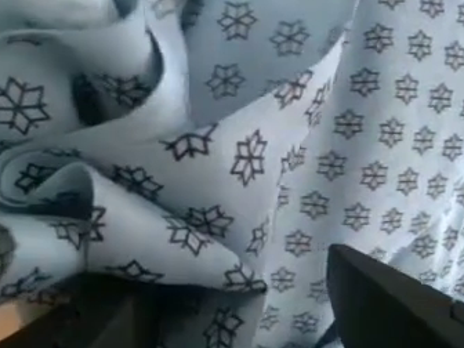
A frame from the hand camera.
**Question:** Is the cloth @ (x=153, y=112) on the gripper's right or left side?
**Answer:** left

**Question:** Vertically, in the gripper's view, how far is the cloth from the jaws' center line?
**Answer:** 4.0 centimeters up

